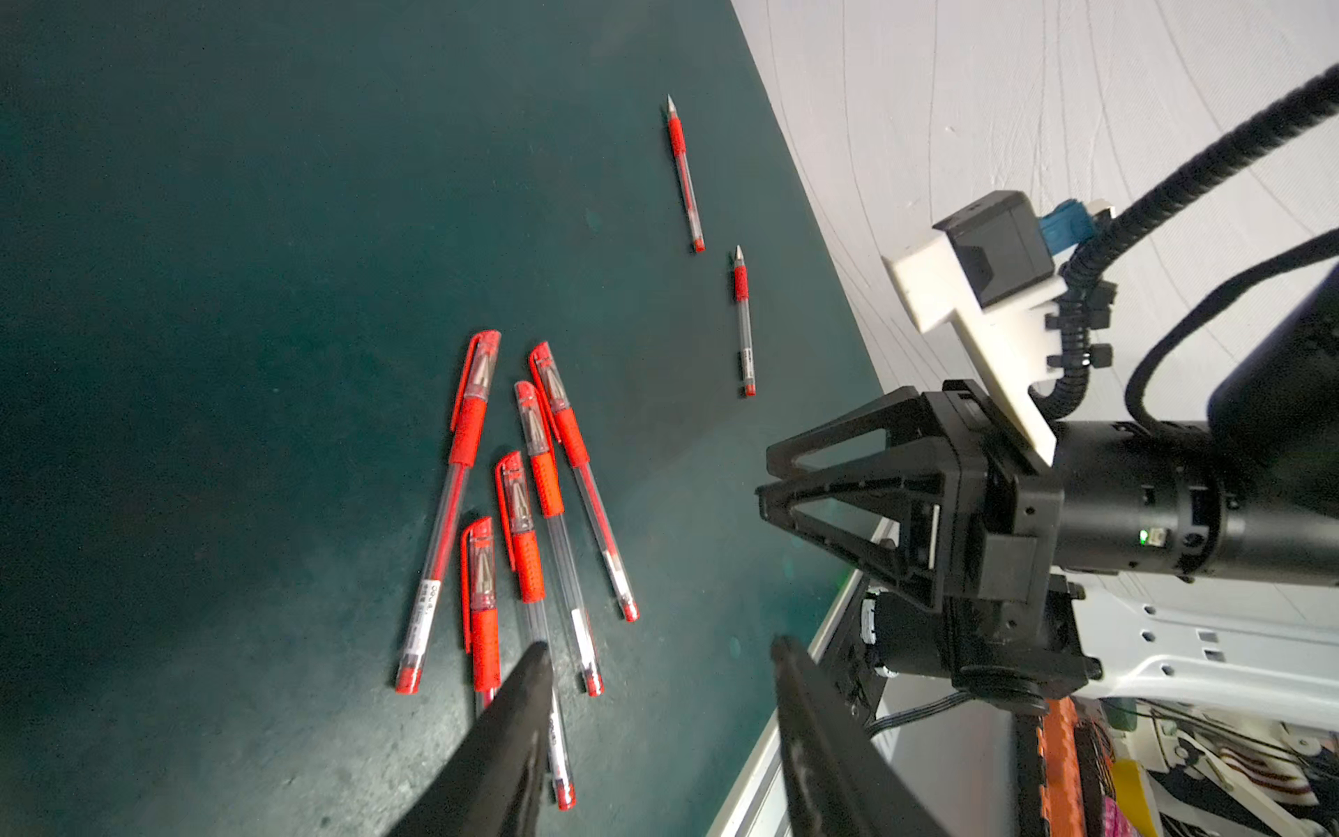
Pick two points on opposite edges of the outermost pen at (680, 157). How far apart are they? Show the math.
Real size ~ 13.6 cm
Edges: (669, 97), (698, 252)
Apparent size = sqrt((698 - 669)**2 + (252 - 97)**2) = 158 px
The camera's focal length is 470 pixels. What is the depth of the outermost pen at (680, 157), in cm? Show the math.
Distance = focal length * real size / apparent size = 470 * 13.6 / 158 = 40.5 cm
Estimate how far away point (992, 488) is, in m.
0.178
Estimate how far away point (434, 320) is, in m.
0.219
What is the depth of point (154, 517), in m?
0.143
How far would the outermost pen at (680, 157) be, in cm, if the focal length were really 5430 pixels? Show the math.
Distance = focal length * real size / apparent size = 5430 * 13.6 / 158 = 467.4 cm
